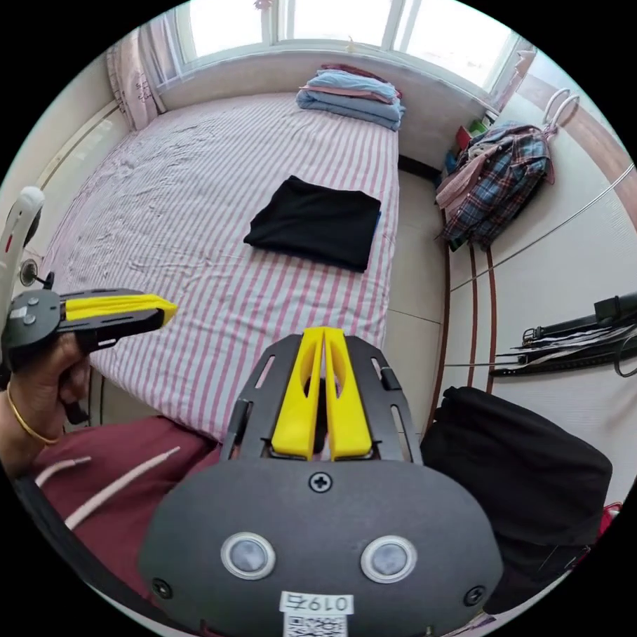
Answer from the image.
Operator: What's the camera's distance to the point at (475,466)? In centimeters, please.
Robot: Its depth is about 38.0 centimeters.
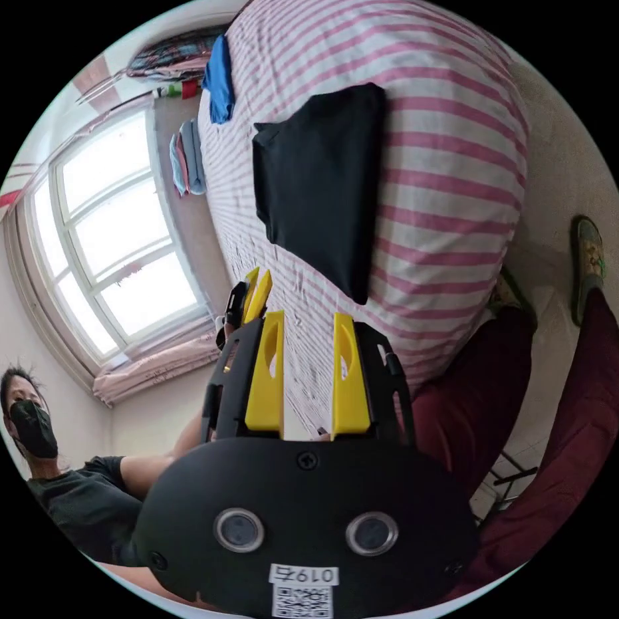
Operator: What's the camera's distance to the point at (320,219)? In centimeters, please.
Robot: Its depth is about 23.7 centimeters.
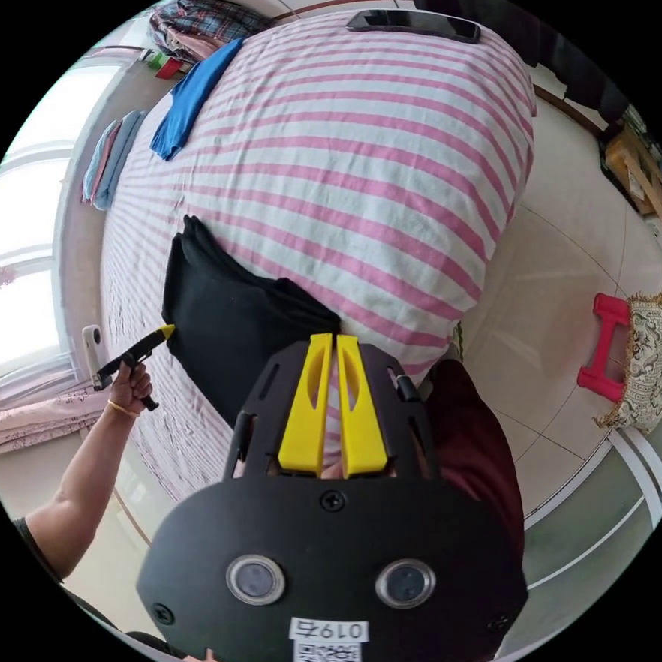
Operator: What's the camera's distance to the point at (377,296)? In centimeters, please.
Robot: Its depth is about 17.6 centimeters.
